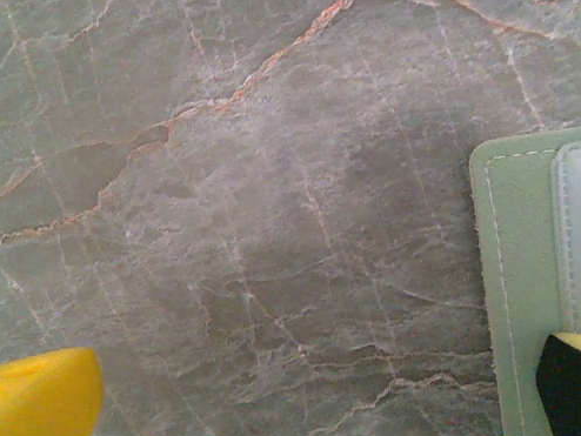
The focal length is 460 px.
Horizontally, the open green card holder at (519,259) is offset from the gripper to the right.
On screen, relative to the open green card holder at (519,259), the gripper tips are lower.
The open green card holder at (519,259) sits 4 inches from the camera.
